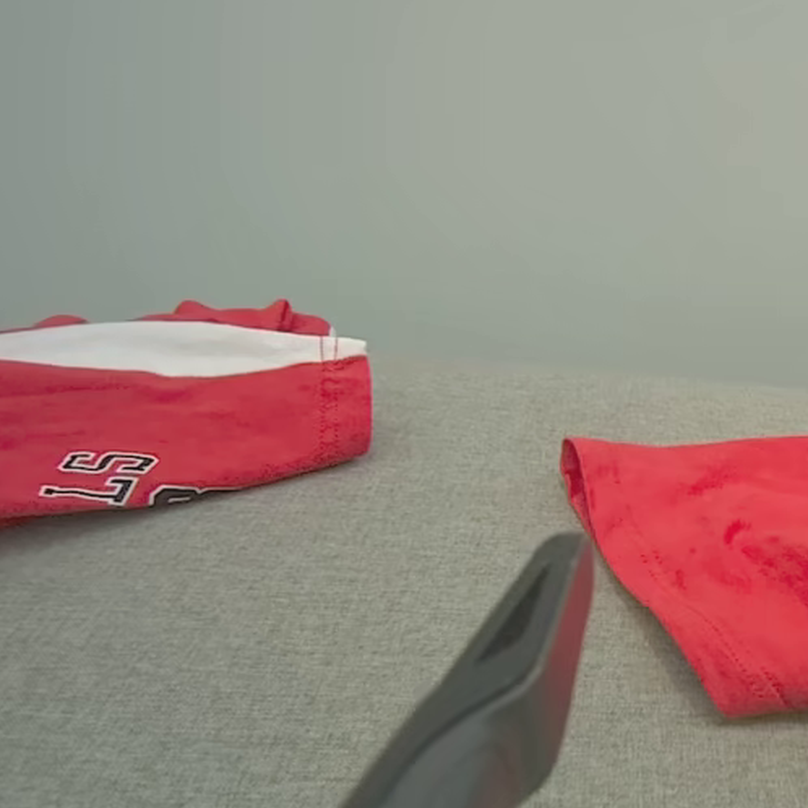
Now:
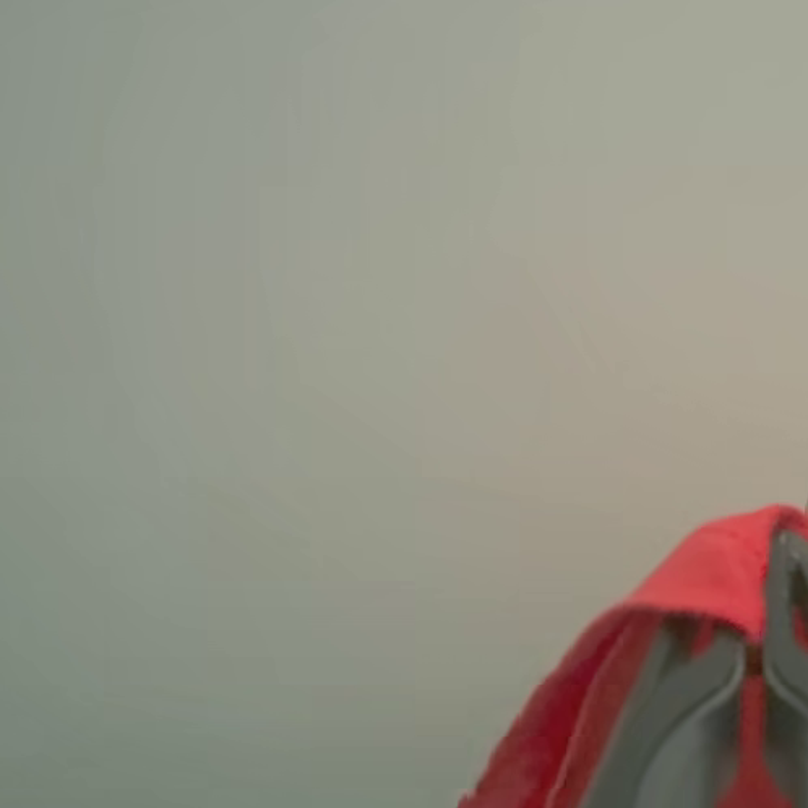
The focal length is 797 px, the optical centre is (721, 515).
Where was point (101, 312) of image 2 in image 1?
[477, 83]
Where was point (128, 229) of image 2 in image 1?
[495, 33]
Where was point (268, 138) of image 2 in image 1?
out of view
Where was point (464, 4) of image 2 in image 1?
out of view
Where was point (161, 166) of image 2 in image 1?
out of view
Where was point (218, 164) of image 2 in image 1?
out of view
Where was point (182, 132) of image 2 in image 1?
out of view
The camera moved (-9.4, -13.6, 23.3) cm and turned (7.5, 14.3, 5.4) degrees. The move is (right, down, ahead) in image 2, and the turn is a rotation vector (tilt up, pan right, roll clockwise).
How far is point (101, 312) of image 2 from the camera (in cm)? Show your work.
Match in image 1: (477, 83)
Lens distortion: too large to triangulate
Estimated depth: about 31.8 cm
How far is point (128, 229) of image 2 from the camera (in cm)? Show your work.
Match in image 1: (495, 33)
Lens distortion: too large to triangulate
Estimated depth: about 30.8 cm
